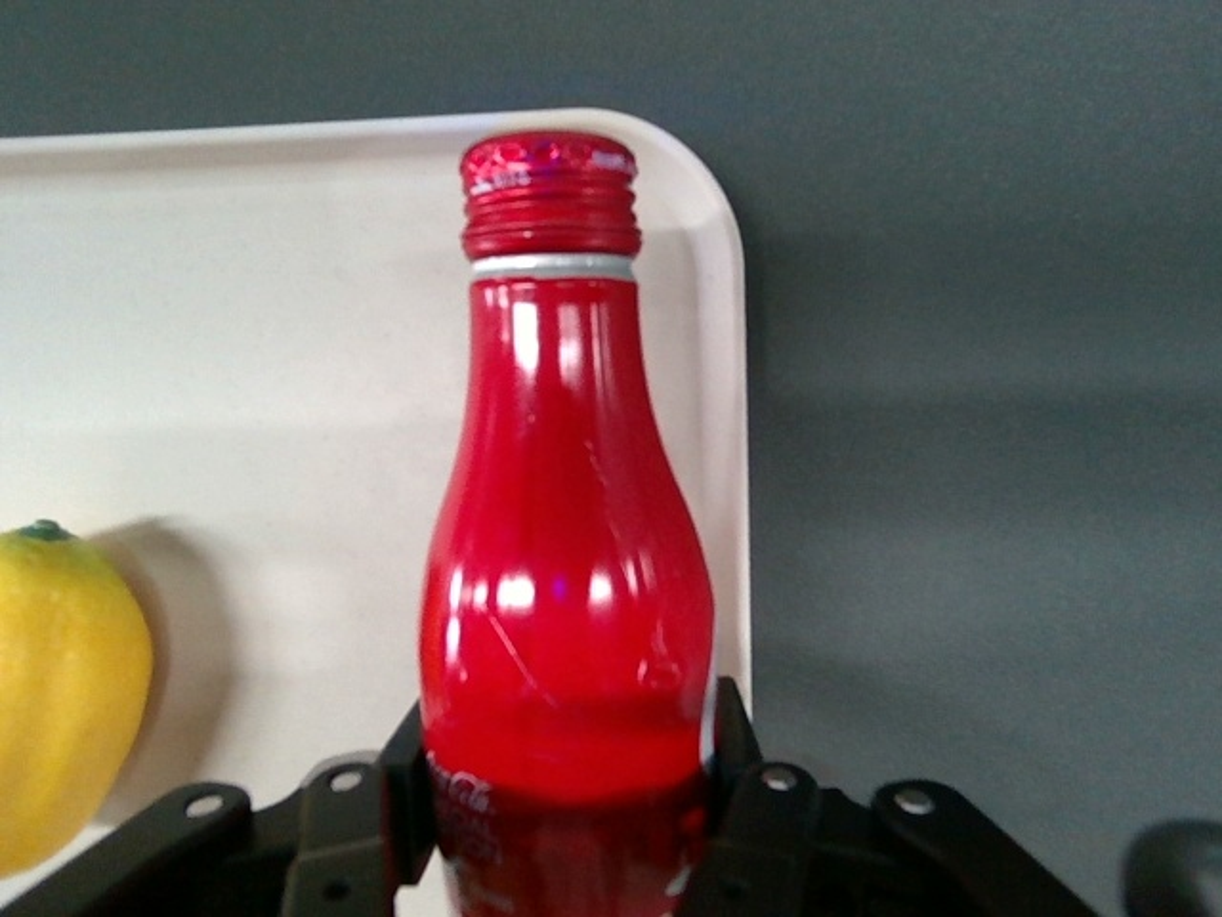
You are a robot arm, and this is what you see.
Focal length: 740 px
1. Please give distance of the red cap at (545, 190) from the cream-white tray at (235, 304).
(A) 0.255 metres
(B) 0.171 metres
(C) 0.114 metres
C
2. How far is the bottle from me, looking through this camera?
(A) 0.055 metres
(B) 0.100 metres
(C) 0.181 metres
B
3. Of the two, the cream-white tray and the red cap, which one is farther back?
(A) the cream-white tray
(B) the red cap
A
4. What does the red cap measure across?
0.016 metres.
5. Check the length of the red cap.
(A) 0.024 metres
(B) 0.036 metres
A
